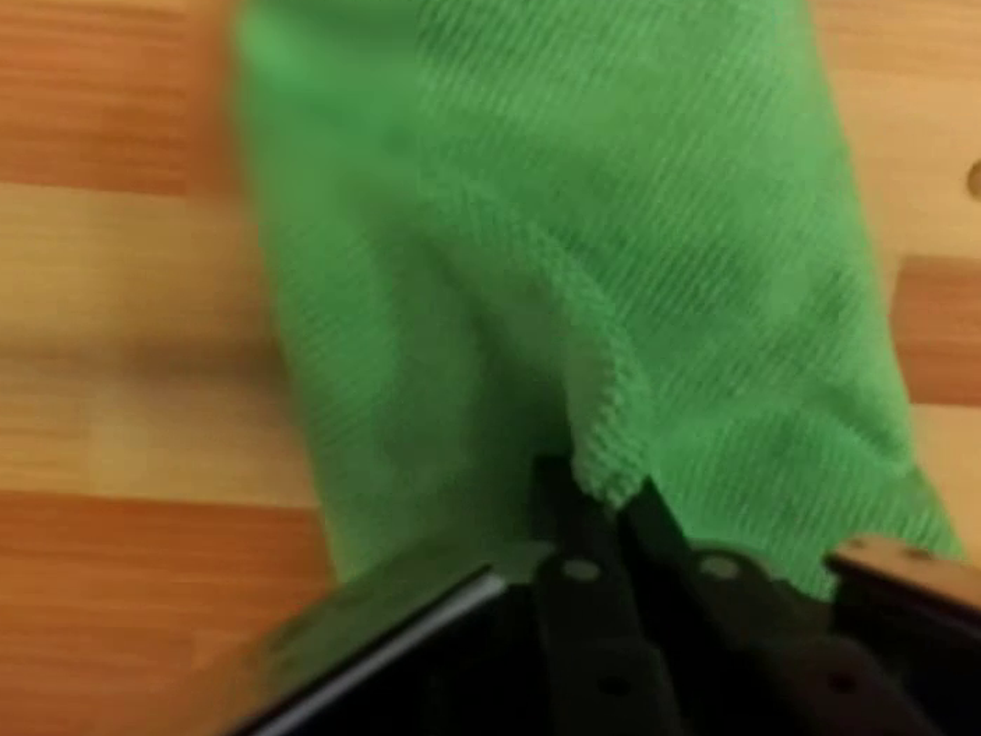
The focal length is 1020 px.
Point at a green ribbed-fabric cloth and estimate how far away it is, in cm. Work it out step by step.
Pixel: (570, 252)
Edge pixels: (279, 327), (853, 190)
Apparent size = sqrt((853 - 279)^2 + (327 - 190)^2) = 590 px
Real size: about 10.2 cm
Depth = focal length * real size / apparent size = 1020 * 10.2 / 590 = 17.6 cm
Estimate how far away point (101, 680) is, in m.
0.223
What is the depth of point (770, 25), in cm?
16.7
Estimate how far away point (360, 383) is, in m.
0.181
